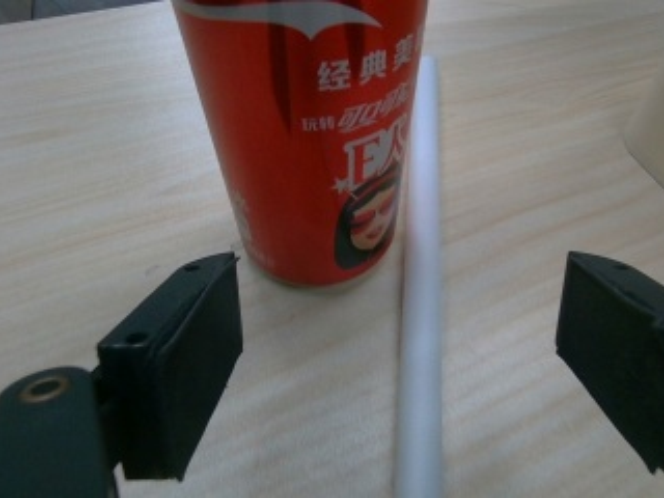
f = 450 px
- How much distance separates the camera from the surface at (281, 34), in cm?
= 8.3
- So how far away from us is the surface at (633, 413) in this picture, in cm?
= 7.1
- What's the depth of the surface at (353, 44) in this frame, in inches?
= 3.4
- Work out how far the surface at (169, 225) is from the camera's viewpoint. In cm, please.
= 17.6
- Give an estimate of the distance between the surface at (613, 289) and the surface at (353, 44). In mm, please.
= 65
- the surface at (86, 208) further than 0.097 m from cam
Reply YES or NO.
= YES
